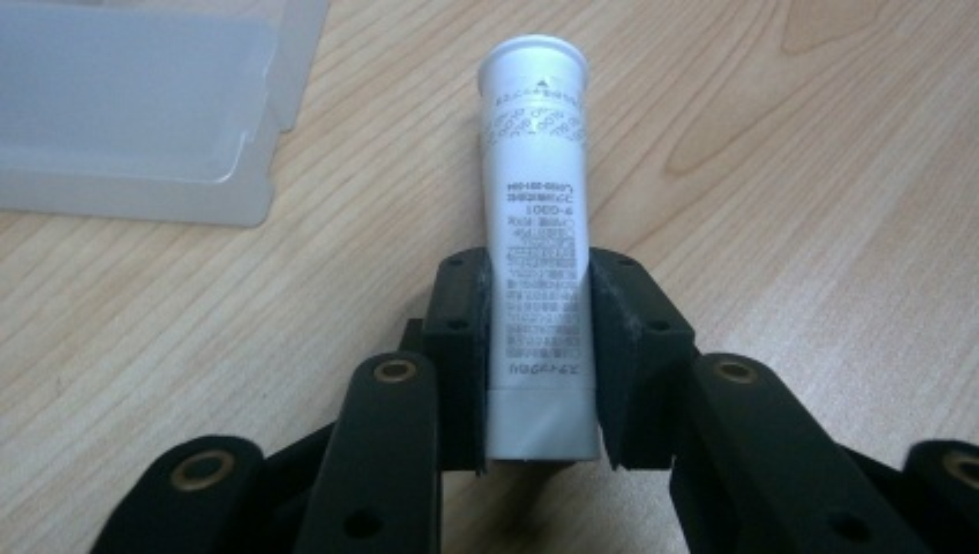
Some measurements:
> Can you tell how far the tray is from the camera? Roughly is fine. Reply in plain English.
The distance between the camera and the tray comes out to 11 cm.
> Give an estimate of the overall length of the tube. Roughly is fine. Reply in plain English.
Lengthwise, the tube comes in at around 8 cm.
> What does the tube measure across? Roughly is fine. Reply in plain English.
From the image, the width of the tube is estimated at 2 cm.
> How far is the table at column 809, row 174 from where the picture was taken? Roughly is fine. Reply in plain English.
As far as I can tell, the table is 13 cm from the camera.
